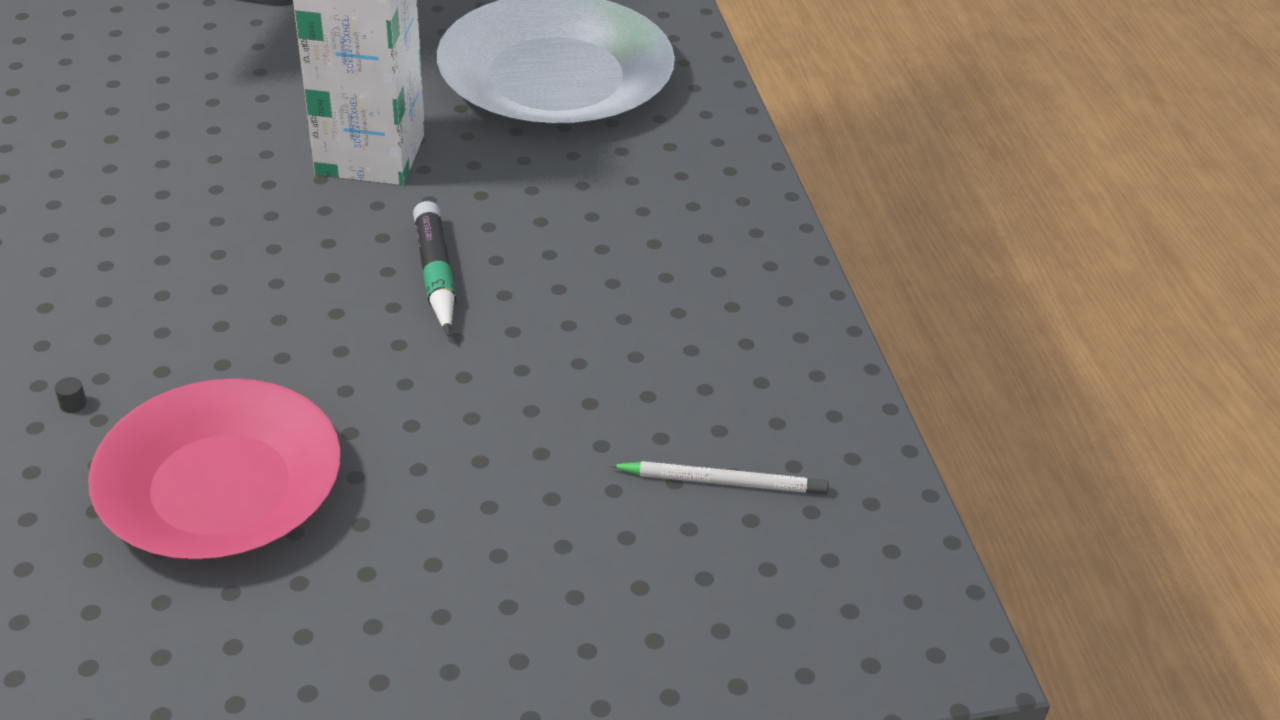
The image puts the plate at x=214, y=468 at a depth of 37.0in.
The image puts the point at x=375, y=148 at a depth of 44.6in.
The image puts the cap at x=70, y=395 at a depth of 37.9in.
The image puts the marker at x=435, y=262 at a depth of 41.8in.
The image puts the pen at x=726, y=477 at a depth of 37.2in.
The image puts the point at x=1161, y=29 at a depth of 102.9in.
